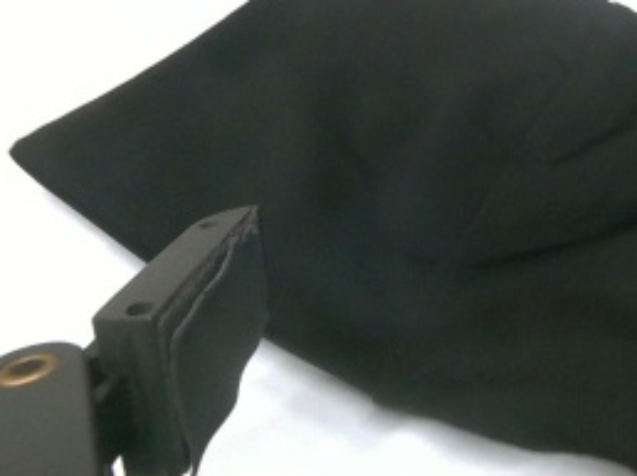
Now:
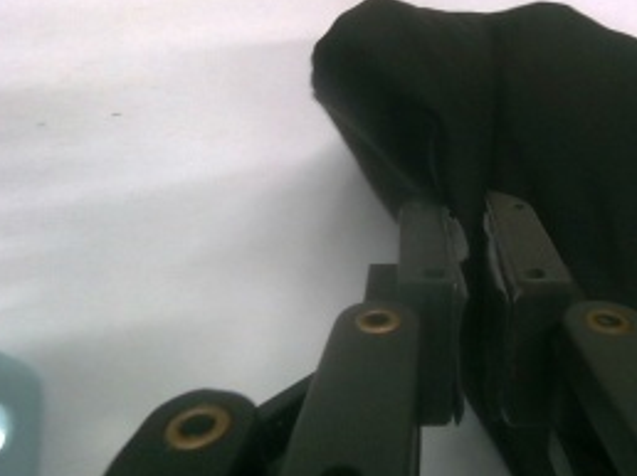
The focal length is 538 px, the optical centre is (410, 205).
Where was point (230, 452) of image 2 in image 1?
on the gripper
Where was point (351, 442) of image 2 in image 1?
on the gripper
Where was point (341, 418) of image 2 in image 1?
on the gripper
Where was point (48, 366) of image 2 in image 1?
out of view
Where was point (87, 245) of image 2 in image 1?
out of view
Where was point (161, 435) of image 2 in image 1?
on the gripper
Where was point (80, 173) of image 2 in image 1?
out of view
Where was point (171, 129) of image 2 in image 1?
out of view
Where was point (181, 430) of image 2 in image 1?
on the gripper
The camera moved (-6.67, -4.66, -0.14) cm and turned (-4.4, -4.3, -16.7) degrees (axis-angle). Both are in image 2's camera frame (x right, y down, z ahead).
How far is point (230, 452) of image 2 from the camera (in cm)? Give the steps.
Match in image 1: it moves with the camera, so can't triangulate
Depth: about 5.3 cm
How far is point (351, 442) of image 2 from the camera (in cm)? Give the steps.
Match in image 1: it moves with the camera, so can't triangulate
Depth: about 5.2 cm
